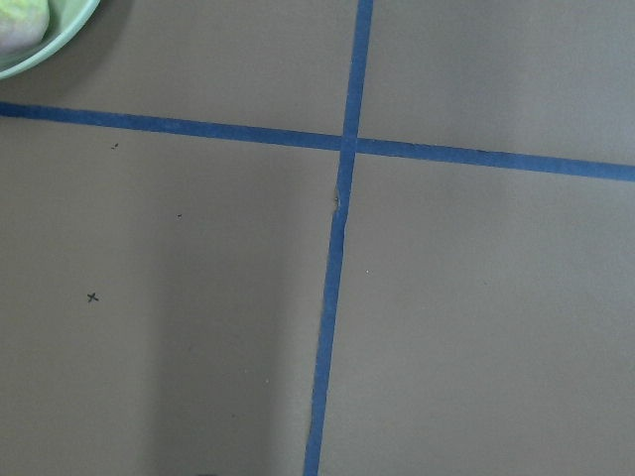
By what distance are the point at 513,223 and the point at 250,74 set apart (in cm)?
20.3

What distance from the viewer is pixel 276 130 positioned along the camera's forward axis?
31.0 cm

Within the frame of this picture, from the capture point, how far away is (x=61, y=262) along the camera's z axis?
322 millimetres

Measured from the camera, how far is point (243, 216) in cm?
31.5

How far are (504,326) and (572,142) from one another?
13.0 centimetres

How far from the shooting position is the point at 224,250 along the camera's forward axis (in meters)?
0.32

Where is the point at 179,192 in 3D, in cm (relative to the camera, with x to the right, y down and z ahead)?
(-9.6, -3.0, 31.6)

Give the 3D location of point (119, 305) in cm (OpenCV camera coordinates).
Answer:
(-14.0, 4.9, 32.2)

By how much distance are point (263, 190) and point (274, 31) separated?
107 millimetres

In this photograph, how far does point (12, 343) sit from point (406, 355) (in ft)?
0.92

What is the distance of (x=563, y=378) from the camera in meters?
0.31

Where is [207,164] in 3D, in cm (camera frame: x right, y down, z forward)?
(-7.6, -5.0, 31.4)

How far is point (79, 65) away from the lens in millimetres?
314

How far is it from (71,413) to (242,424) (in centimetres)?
12.3

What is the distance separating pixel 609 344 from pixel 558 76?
0.597 ft

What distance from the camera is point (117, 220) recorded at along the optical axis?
1.046ft

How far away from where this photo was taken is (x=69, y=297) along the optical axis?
1.060 feet

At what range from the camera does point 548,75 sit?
30.1 centimetres
